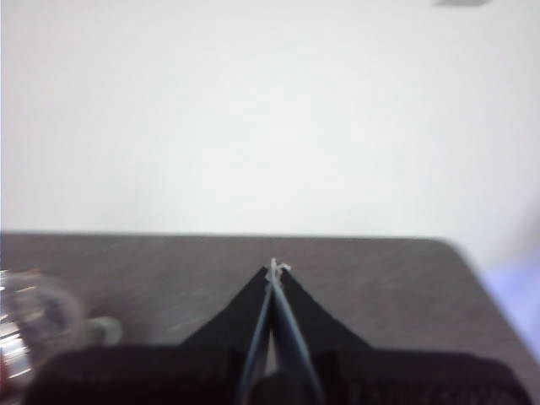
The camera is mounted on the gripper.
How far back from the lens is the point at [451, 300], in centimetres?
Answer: 67.6cm
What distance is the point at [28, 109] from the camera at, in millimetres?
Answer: 730mm
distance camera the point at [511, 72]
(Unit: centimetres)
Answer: 69.1cm
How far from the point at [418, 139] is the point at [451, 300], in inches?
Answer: 12.2in
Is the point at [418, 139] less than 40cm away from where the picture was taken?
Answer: no
